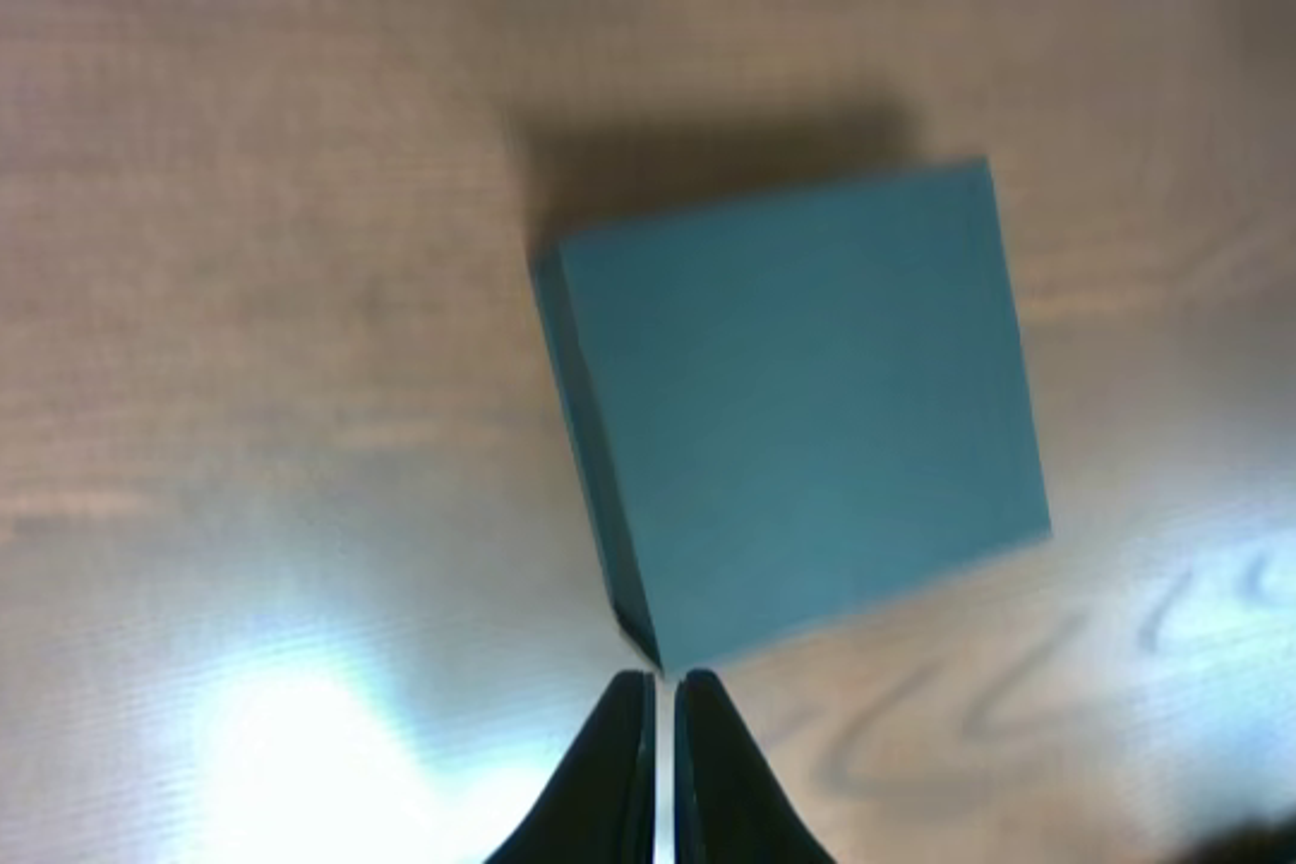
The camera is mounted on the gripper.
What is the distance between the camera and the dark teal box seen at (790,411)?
32.4 centimetres
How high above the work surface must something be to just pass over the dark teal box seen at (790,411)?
8.6 centimetres
